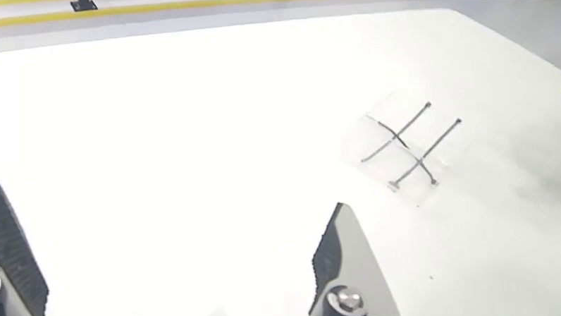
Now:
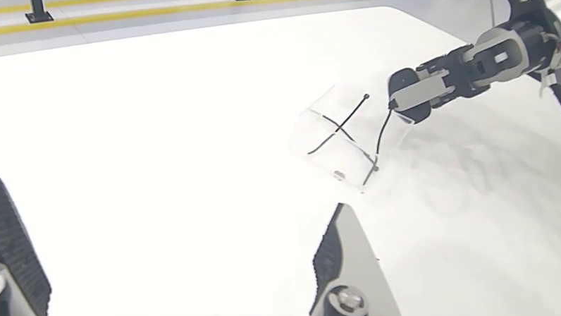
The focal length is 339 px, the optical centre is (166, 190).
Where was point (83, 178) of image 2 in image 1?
[132, 171]
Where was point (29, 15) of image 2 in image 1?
[74, 3]
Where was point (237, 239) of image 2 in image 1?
[285, 245]
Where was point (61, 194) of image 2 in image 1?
[110, 186]
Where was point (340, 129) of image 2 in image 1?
[397, 137]
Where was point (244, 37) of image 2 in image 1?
[297, 35]
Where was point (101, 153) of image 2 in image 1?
[150, 147]
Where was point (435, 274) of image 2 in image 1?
[491, 297]
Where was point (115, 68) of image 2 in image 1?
[165, 61]
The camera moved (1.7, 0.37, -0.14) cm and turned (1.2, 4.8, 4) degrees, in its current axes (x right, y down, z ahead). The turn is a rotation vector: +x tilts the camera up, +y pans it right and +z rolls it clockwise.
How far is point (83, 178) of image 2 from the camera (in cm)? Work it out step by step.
In image 1: (132, 171)
Lens distortion: small
With the camera's turn undone = (132, 171) rotated by (-1.2, -4.8, -4) degrees = (102, 181)
Parallax in x = 102 − 83 = 19 px
Pixels from centre = 102 − 166 = -64 px
Depth = (focal length × move right − pixels from centre × move ahead) ÷ parallax = (339 × 1.7 − (-64) × (-0.14)) ÷ 19 = (576.3 − 8.96) ÷ 19 = 567.34 ÷ 19 = 29.9 cm
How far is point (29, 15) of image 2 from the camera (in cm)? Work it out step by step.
In image 1: (74, 3)
Lens distortion: small
With the camera's turn undone = (74, 3) rotated by (-1.2, -4.8, -4) degrees = (31, 15)
Parallax in x = 31 − 29 = 2 px, too small to triangulate
Estimated depth ≈ 195.4 cm
